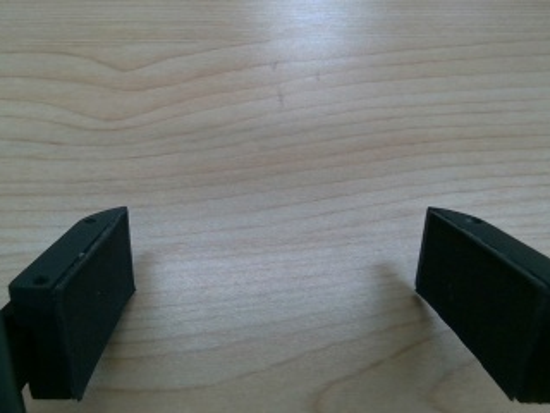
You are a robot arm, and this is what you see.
Q1. Distance between point (74, 362) and point (167, 233) please
Report lengths in centimetres. Leave out the unit.
A1. 5.0

Q2. is point (318, 152) closer than 30 centimeters to the camera
Reply YES or NO.
A2. YES

Q3. How far is point (26, 104) to point (31, 81) (centimetres)? Leave out the unit.
A3. 1.1

Q4. Need depth of point (31, 81) from the camera. Report lengths in centimetres. Leave out the unit.
A4. 13.2

